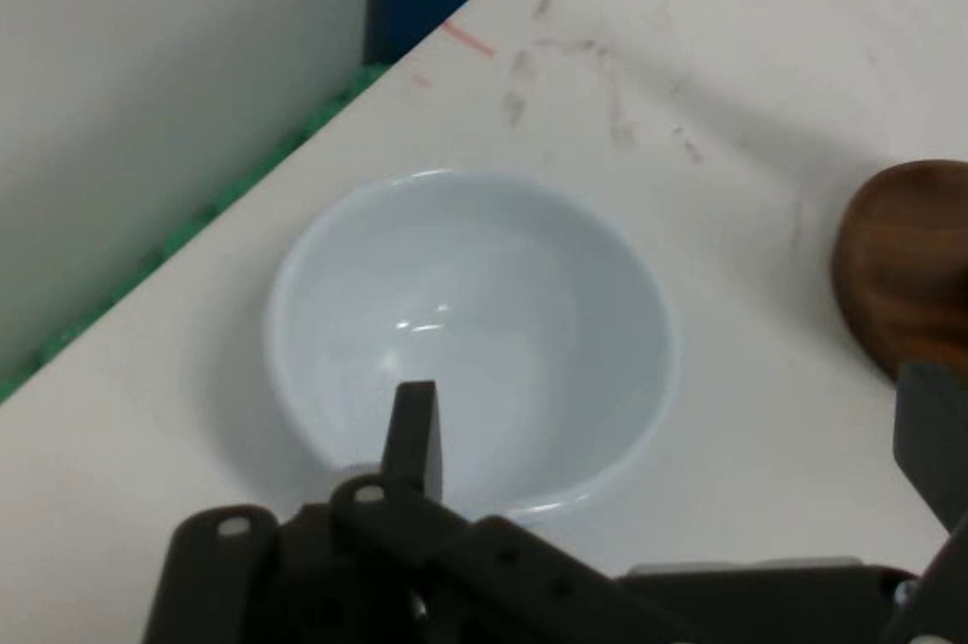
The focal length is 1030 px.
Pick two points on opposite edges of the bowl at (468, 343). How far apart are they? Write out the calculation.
True size ≈ 13.9 cm
Edge pixels: (276, 274), (664, 405)
Size in the image = sqrt((664 - 276)^2 + (405 - 274)^2) = 410 px
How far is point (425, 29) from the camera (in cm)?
79.7
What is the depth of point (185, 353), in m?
0.412
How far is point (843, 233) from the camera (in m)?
0.476
